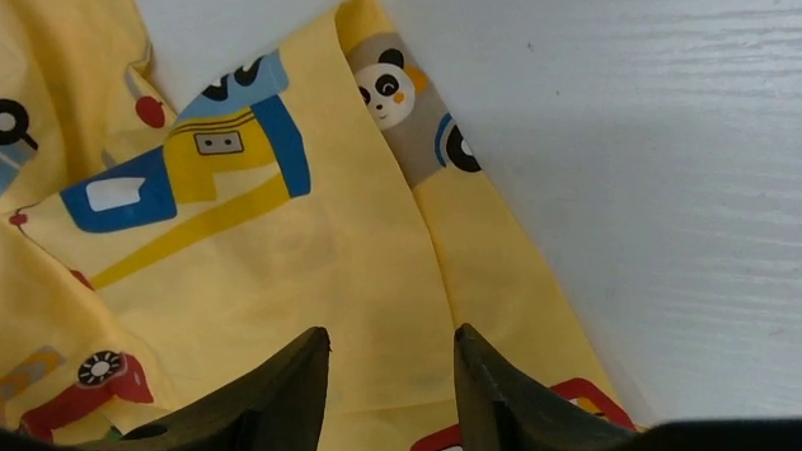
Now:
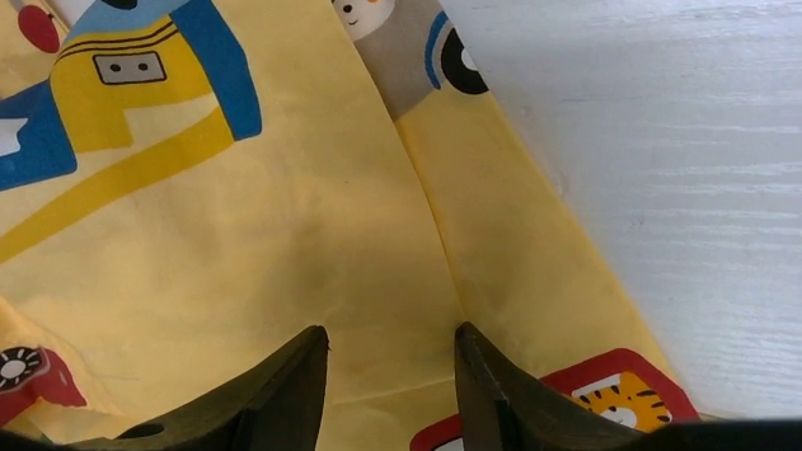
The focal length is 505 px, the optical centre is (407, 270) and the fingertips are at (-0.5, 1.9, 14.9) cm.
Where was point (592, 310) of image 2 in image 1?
[558, 345]
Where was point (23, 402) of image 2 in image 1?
[102, 397]
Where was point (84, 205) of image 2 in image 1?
[179, 242]
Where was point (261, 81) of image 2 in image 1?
[311, 156]
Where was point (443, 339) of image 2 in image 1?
[441, 362]
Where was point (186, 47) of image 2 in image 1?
[259, 129]
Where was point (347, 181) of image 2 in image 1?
[372, 231]
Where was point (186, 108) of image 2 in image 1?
[256, 173]
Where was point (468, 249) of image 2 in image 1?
[465, 289]
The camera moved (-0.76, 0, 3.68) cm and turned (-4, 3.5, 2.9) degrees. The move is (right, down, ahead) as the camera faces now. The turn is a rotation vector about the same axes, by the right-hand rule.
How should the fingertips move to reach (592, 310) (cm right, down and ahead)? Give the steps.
In image 1: (558, 345)
Lens distortion: small
Corrected for the turn = (558, 345) rotated by (4, -3.5, -2.9) degrees = (527, 302)
Disparity in x = 527 − 592 = -65 px
Pixels from centre = 527 − 407 = 120 px
Depth = (focal length × move right − pixels from centre × move ahead) / disparity = (505 × (-0.76) − 120 × 3.68) / (-65) = (-383.8 − 441.6) / (-65) = -825.4 / (-65) = 12.7 cm
Right of the camera = (x − centre x) × depth / focal length = (592 − 407) × 12.7 / 505 = 4.7 cm
Down from the camera = (y − centre y) × depth / focal length = (310 − 270) × 12.7 / 505 = 1.0 cm
Offset = (right, down, depth) − fingertips = (4.7, 1.0, 12.7) − (-0.5, 1.9, 14.9) = (5.2, -0.9, -2.2) cm
If I closed now, would that point be between the fingertips? no
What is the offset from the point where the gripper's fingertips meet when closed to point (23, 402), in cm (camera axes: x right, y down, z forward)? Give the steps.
In image 1: (102, 397)
Lens distortion: small
Corrected for the turn = (102, 397) rotated by (4, -3.5, -2.9) degrees = (70, 381)
Disparity in x = 70 − 23 = 47 px
Pixels from centre = 70 − 407 = -337 px
Depth = (focal length × move right − pixels from centre × move ahead) / disparity = (505 × (-0.76) − (-337) × 3.68) / 47 = (-383.8 − (-1240.16)) / 47 = 856.36 / 47 = 18.2 cm
Right of the camera ≈ -14.1 cm
Down from the camera ≈ 4.8 cm
Offset = (right, down, depth) − fingertips = (-14.1, 4.8, 18.2) − (-0.5, 1.9, 14.9) = (-13.6, 2.9, 3.3) cm
If I closed now, would that point be between the fingertips? no
